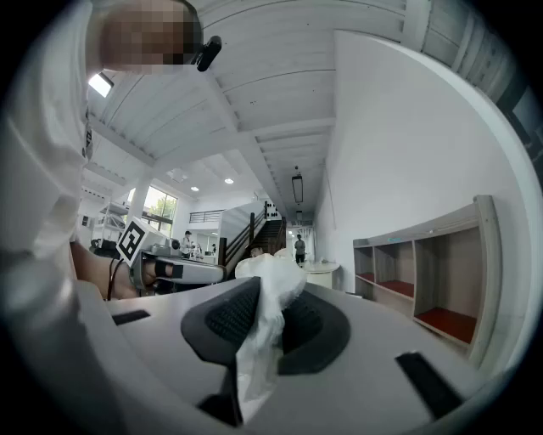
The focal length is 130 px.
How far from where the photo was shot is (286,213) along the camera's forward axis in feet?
15.74

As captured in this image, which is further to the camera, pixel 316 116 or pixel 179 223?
pixel 179 223

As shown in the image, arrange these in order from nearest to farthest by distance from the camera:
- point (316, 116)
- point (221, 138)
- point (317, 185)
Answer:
point (316, 116)
point (221, 138)
point (317, 185)

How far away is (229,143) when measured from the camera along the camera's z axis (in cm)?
159.1

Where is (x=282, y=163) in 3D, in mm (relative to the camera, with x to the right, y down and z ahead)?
(216, -974, 2332)

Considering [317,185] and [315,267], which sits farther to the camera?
[317,185]

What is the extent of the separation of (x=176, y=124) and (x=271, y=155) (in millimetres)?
1595

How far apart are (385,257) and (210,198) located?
24.879 ft

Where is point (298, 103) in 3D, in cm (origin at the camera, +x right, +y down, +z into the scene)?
(31.2, -130.7, 119.9)

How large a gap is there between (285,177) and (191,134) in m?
1.99

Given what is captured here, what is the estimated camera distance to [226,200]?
6.51 m

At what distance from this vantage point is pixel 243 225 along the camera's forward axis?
452.4 centimetres

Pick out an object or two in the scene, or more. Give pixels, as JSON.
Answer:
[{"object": "shelf", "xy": [424, 273]}]

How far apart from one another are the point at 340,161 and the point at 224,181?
4924 millimetres

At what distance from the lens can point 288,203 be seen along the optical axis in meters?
4.22

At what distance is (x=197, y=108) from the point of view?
117.6 centimetres

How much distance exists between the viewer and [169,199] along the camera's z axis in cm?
605.3

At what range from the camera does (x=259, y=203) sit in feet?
20.61
